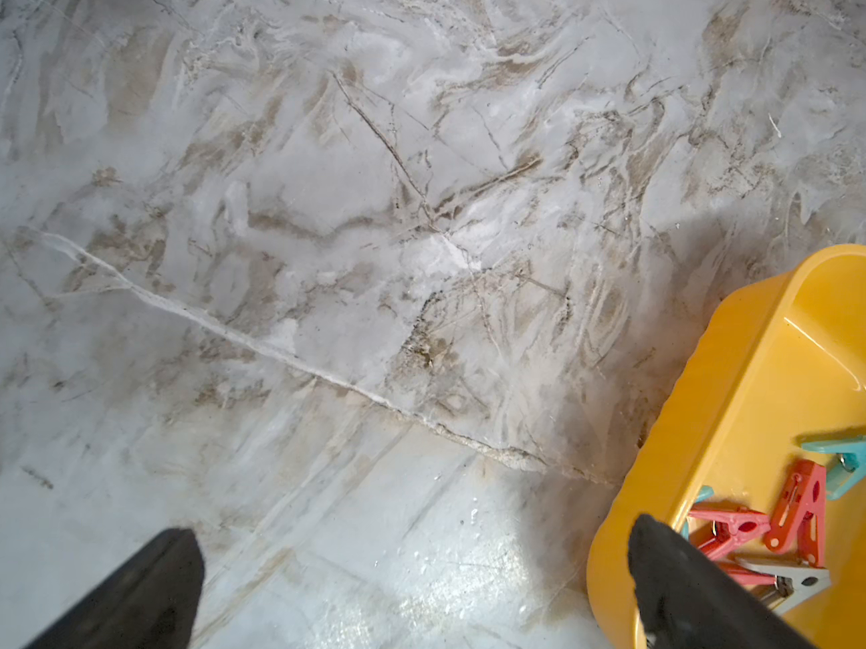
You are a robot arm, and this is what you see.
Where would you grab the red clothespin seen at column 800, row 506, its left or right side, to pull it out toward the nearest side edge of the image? Right.
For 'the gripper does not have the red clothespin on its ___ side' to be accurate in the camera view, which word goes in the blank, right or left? Left.
